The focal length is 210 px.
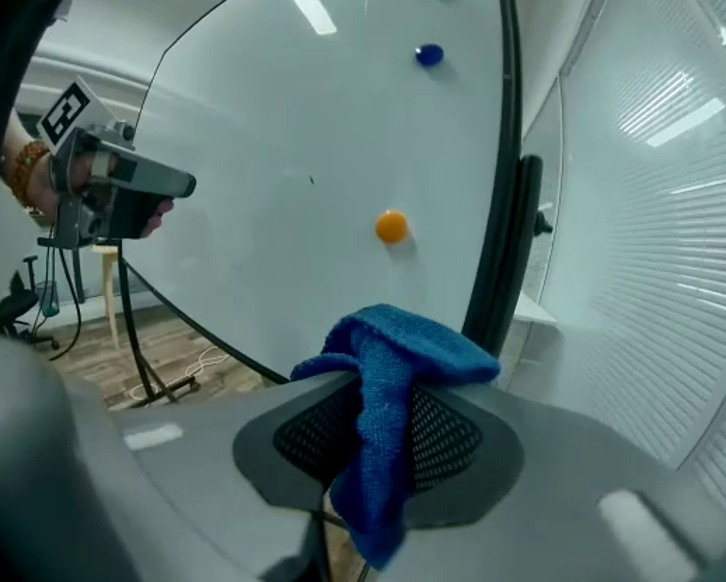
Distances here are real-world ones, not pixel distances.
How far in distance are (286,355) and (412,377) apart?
298 millimetres

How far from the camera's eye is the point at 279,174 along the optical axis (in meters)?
0.247

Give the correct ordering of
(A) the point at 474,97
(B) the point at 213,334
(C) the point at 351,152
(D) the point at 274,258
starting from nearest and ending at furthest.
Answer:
(A) the point at 474,97 → (C) the point at 351,152 → (D) the point at 274,258 → (B) the point at 213,334

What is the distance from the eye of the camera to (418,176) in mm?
176

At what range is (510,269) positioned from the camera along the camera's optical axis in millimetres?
154

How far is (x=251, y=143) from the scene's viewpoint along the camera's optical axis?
0.256m

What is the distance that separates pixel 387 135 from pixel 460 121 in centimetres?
7.2

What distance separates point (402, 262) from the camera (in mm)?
202

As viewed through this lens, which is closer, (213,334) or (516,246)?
(516,246)

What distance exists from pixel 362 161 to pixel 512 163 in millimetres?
144

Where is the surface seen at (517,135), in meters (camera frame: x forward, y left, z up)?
(0.129, -0.136, 0.138)

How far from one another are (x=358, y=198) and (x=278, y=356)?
0.939ft

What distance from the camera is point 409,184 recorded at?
0.593ft

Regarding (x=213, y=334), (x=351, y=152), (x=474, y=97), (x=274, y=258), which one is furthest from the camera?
(x=213, y=334)

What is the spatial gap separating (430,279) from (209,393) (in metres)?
1.442

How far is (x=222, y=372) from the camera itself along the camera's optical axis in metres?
1.255

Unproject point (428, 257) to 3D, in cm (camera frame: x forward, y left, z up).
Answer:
(19.0, -6.1, 3.1)

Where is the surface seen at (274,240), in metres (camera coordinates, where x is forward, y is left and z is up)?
(0.279, 0.123, 0.067)

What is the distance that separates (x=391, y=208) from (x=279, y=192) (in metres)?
0.158

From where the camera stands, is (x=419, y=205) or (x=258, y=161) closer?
(x=419, y=205)

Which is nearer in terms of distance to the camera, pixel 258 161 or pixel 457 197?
pixel 457 197

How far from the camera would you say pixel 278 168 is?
0.245 metres

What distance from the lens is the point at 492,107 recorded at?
0.130 m
